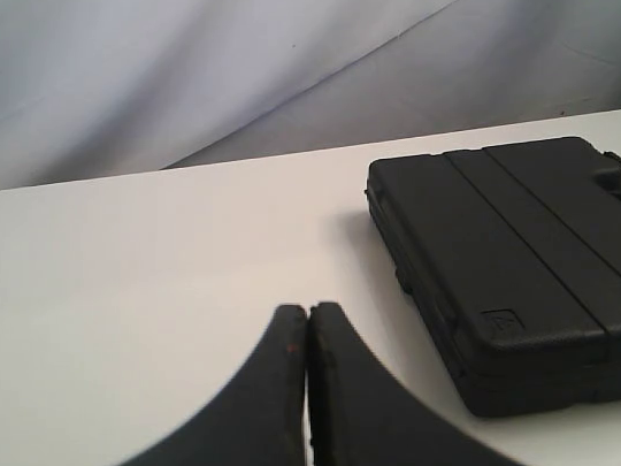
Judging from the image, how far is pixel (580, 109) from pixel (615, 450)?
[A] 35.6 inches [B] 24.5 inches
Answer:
[A]
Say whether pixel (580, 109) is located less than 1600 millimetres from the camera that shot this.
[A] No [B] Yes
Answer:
[B]
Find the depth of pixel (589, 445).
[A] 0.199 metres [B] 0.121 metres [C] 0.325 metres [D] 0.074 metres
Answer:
[C]
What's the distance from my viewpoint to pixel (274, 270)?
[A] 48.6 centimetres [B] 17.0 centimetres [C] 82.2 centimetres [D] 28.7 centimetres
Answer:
[A]
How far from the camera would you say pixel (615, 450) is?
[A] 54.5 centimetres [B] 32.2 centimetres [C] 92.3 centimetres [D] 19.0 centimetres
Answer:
[B]
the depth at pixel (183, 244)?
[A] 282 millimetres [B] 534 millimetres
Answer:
[B]
